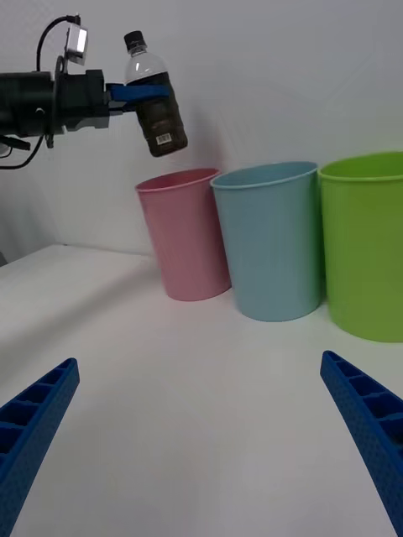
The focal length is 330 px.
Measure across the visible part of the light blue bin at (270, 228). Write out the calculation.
Physical size ≈ 24.6 cm
Edges: (262, 166), (287, 319)
Apparent size = √((287 − 262)² + (319 − 166)²) = 155 px
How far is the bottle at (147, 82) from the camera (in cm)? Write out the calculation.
Physical size ≈ 15.7 cm
Edges: (131, 32), (171, 152)
Apparent size = √((171 − 131)² + (152 − 32)²) = 126 px
Distance from the camera = focal length × physical size / apparent size = 330 × 15.7 / 126 = 41.1 cm
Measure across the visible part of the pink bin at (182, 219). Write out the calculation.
Physical size ≈ 24.1 cm
Edges: (176, 173), (205, 298)
Apparent size = √((205 − 176)² + (298 − 173)²) = 128 px
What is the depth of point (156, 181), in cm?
62.1
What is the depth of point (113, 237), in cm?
90.9
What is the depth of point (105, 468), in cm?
32.5
